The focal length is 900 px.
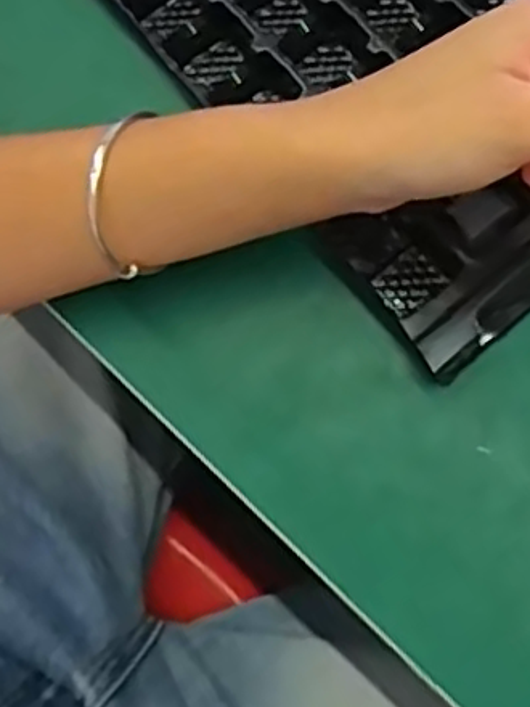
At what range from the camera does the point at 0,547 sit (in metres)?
0.480

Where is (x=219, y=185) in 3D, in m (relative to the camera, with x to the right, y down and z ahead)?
(-0.016, -0.058, 0.308)

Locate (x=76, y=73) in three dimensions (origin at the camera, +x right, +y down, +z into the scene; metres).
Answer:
(-0.087, -0.129, 0.407)

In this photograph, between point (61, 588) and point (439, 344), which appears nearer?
point (439, 344)

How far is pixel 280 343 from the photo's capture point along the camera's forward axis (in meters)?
0.369

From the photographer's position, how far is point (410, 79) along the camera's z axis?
0.289 m

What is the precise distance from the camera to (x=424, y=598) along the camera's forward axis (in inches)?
13.76

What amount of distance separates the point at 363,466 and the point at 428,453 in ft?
0.084

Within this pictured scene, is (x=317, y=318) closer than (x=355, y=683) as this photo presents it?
Yes

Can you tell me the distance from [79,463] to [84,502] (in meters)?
0.020

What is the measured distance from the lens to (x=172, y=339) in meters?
0.370

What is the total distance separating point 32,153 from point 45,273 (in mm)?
48

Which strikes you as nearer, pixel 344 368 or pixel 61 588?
pixel 344 368

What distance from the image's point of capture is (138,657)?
0.480 m

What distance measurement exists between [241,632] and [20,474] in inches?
5.97

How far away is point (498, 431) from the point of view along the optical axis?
14.13 inches

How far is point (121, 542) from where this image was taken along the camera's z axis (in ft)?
1.663

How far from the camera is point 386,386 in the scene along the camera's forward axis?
14.40 inches

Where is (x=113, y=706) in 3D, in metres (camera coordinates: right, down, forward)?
(-0.067, 0.154, 0.450)

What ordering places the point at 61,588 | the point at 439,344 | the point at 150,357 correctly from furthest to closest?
the point at 61,588 → the point at 150,357 → the point at 439,344

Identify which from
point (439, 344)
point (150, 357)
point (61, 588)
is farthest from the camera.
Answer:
point (61, 588)

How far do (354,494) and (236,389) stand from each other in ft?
0.199
